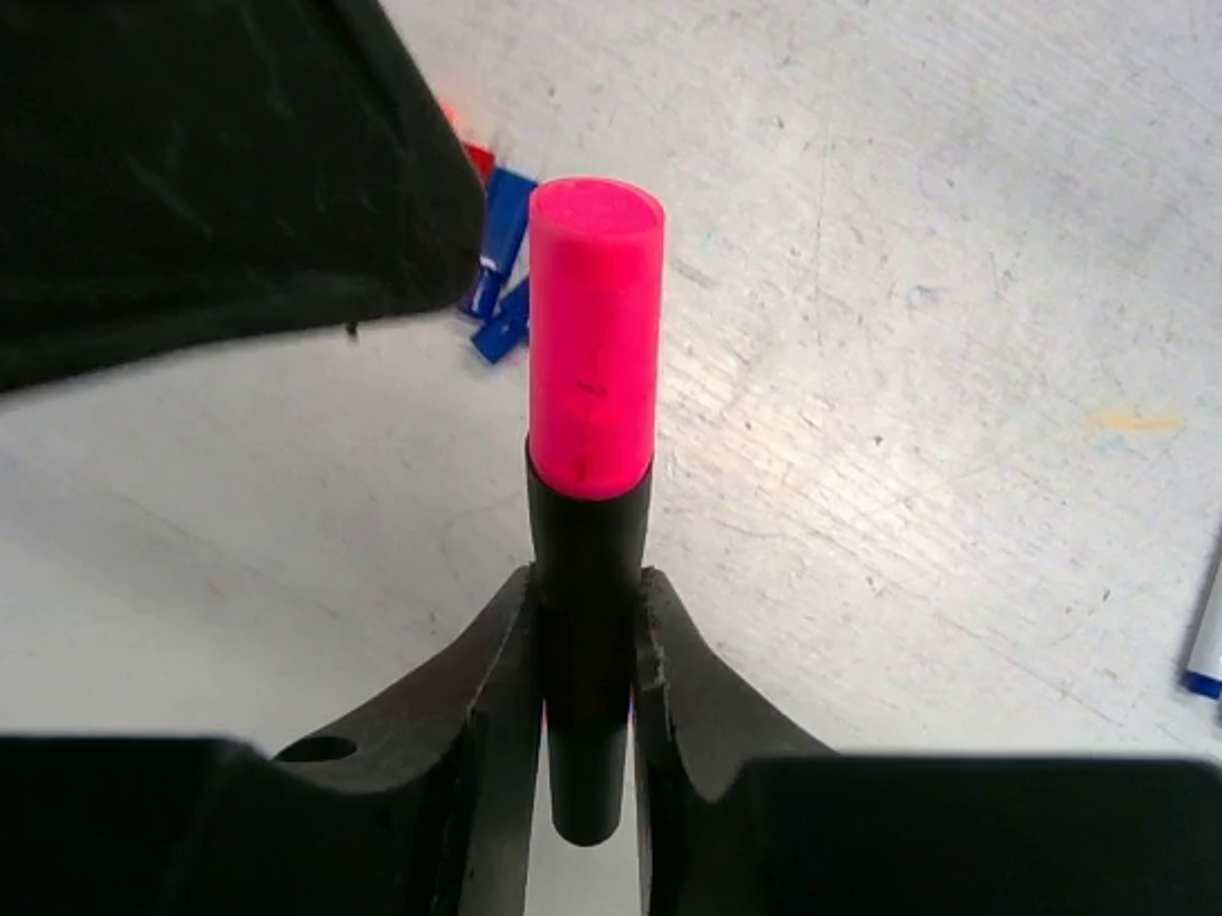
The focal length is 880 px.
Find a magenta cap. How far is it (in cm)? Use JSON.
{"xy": [595, 231], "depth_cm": 9.2}
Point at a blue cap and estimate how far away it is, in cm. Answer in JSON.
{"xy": [1196, 682], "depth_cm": 21.6}
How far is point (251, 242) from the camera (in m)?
0.062
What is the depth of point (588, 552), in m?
0.116
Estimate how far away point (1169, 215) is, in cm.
22.2
